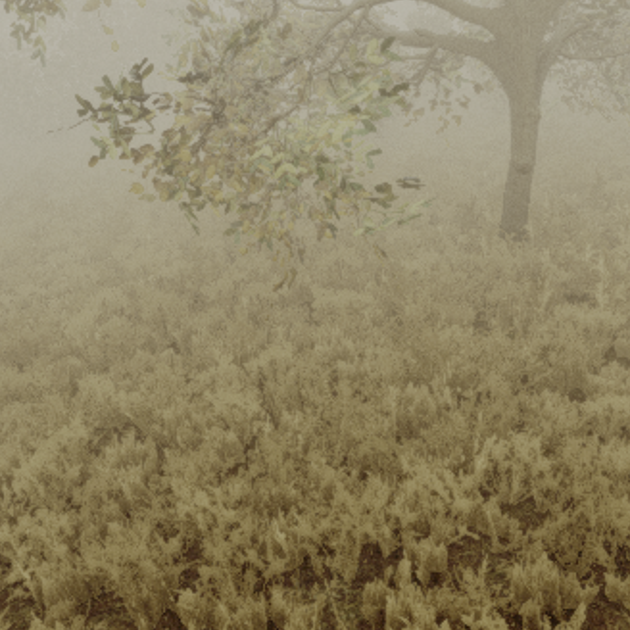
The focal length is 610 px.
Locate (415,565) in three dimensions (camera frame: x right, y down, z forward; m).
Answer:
(0.70, 1.74, 4.57)

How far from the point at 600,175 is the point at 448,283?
5174 millimetres

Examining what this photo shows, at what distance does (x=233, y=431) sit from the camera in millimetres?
5878

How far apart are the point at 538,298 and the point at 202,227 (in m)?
5.90

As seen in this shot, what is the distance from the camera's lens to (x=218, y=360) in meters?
6.74

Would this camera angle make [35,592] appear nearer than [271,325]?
Yes

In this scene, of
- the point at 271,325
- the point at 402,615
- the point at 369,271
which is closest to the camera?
the point at 402,615

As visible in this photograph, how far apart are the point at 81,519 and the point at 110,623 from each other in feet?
3.01

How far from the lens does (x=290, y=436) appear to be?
5690 mm

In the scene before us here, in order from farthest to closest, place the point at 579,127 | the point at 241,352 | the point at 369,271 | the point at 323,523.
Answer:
the point at 579,127 → the point at 369,271 → the point at 241,352 → the point at 323,523

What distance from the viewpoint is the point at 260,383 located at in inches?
276

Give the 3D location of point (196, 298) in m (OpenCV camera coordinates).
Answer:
(-1.73, -0.27, 8.89)

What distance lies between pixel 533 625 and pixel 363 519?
3.92 feet

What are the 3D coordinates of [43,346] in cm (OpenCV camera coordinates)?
(-340, 36, 762)

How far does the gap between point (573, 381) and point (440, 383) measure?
4.31ft

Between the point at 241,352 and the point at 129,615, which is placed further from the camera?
the point at 241,352

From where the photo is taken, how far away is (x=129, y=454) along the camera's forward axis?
5.64 m

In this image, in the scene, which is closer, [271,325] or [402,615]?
[402,615]

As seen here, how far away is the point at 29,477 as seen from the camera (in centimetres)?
512

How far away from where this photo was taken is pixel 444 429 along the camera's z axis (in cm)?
536

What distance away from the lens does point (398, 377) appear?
6.36 meters

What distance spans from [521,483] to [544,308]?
2626 mm

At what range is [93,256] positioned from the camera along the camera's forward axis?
435 inches
